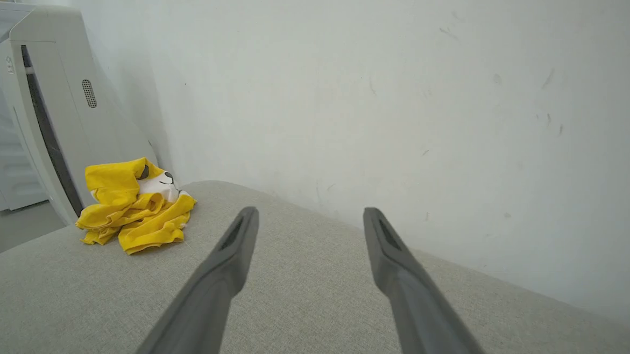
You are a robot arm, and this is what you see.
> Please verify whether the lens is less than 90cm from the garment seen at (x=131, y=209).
yep
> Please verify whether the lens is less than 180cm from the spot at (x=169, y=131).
yep
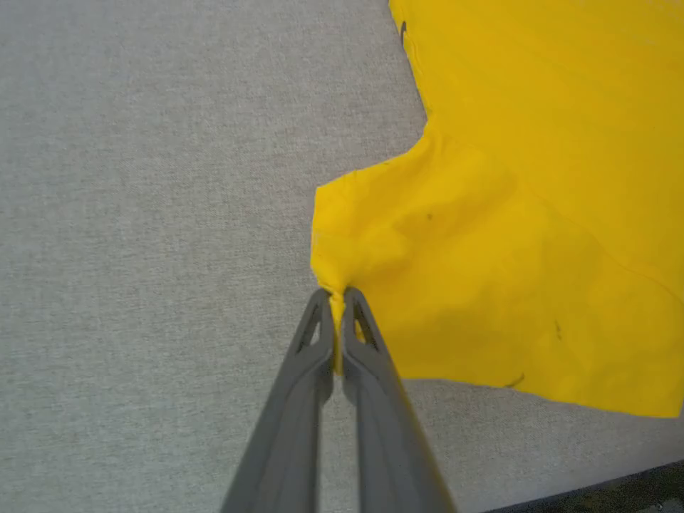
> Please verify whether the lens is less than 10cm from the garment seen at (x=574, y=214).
nope
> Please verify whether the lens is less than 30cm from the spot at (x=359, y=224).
yep
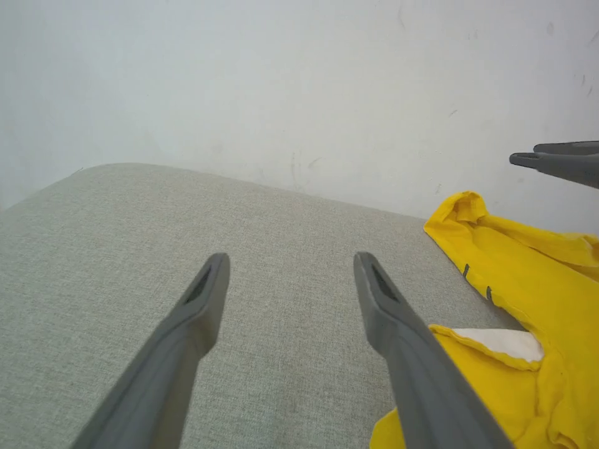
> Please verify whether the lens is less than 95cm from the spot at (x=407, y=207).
yep
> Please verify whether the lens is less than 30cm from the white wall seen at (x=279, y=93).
nope
